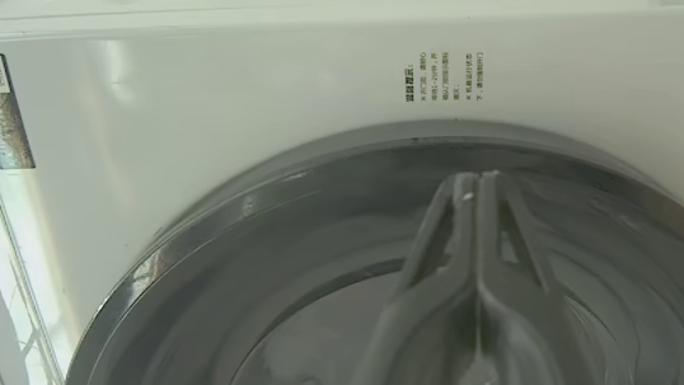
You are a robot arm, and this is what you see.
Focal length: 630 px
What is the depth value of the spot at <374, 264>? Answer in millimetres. The spot at <374, 264> sits about 404 mm away.
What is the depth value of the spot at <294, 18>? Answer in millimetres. The spot at <294, 18> sits about 373 mm away.
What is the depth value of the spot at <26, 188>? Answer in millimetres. The spot at <26, 188> sits about 418 mm away.
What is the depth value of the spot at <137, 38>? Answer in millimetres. The spot at <137, 38> sits about 375 mm away.
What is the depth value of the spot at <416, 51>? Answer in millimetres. The spot at <416, 51> sits about 362 mm away.
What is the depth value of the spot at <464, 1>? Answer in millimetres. The spot at <464, 1> sits about 385 mm away.
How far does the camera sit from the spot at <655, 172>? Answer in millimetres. About 368 mm.
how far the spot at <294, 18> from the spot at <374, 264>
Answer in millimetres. Looks like 155 mm.
